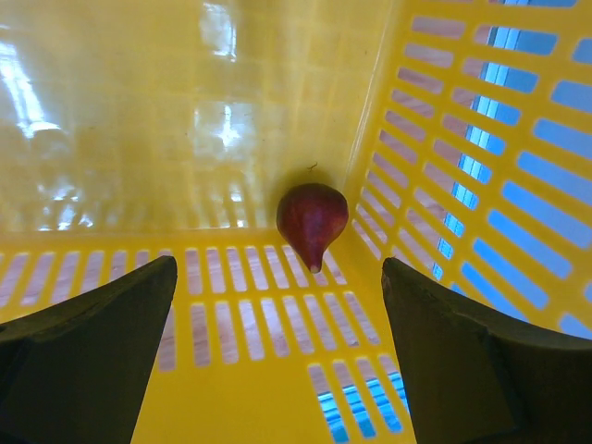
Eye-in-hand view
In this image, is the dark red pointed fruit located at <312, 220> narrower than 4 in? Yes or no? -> yes
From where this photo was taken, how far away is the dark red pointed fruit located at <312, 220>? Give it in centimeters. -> about 23.9 cm
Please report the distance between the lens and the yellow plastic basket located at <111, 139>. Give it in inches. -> about 8.4 in
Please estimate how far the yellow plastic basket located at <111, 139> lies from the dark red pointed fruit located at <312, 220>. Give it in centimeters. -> about 13.3 cm
